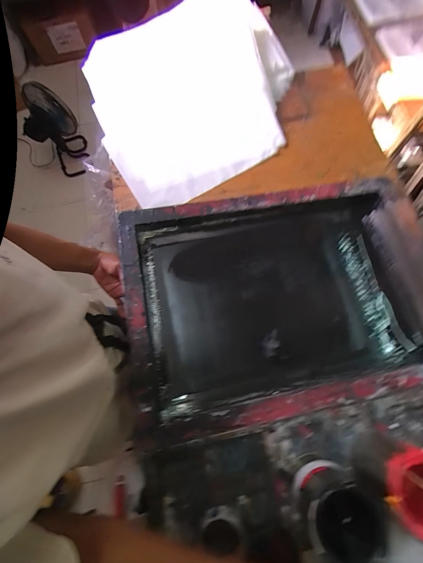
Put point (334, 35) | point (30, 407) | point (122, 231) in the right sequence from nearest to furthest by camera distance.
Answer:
point (30, 407) → point (122, 231) → point (334, 35)

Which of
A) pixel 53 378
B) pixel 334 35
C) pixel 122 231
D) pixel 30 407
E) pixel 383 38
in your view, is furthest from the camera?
pixel 334 35

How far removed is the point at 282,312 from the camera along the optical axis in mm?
554

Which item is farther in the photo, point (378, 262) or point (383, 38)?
point (383, 38)

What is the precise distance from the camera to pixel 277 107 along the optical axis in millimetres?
758

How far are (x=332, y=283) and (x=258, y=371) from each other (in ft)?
0.857

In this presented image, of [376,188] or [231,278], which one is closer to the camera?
[231,278]

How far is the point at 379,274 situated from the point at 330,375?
0.929ft

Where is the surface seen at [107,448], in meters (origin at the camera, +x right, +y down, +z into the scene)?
(-0.189, 0.305, 0.494)

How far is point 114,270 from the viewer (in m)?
0.593

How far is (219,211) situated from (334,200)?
283 millimetres

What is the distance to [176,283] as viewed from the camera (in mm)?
577

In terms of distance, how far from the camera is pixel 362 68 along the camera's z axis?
1516mm

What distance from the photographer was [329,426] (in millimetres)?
530

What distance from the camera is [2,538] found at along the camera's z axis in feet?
0.635

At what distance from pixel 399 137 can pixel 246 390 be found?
141.3cm

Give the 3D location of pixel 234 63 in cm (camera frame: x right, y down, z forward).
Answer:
(7.1, -68.8, 85.0)

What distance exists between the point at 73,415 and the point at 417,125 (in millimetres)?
1579

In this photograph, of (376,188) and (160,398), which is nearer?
(160,398)

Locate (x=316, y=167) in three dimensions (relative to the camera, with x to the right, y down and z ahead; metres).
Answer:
(0.275, -0.299, 0.710)

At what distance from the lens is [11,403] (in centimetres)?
22.2

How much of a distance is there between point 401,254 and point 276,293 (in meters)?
0.304

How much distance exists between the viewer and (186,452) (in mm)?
527
